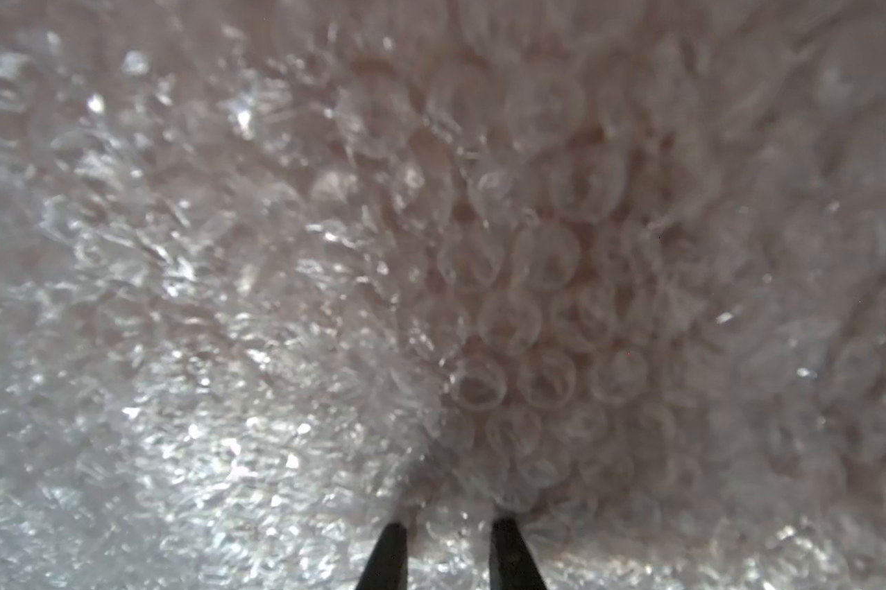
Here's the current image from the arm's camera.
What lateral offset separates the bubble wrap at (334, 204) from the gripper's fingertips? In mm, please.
19 mm to the left.
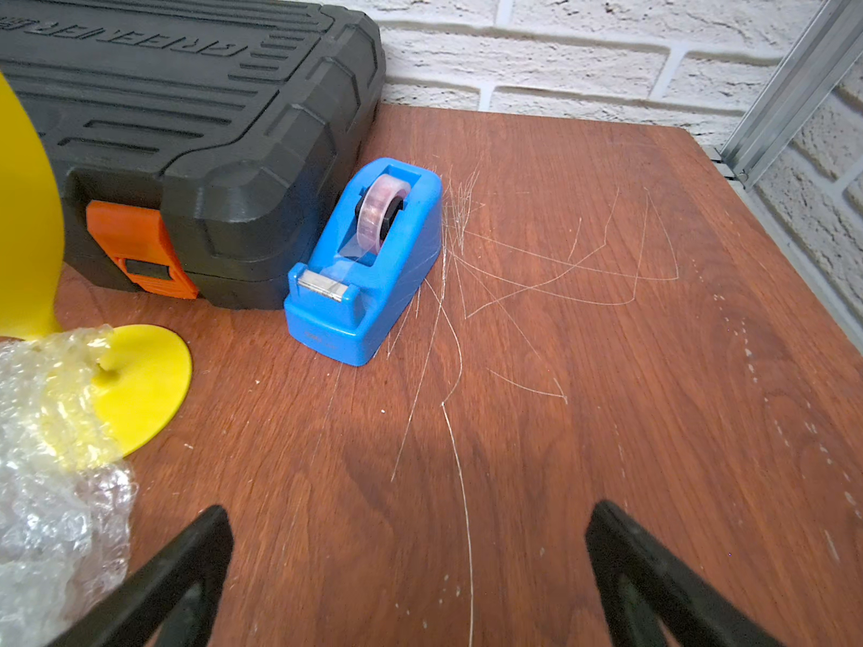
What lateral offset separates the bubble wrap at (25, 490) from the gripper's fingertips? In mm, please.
163 mm to the left.
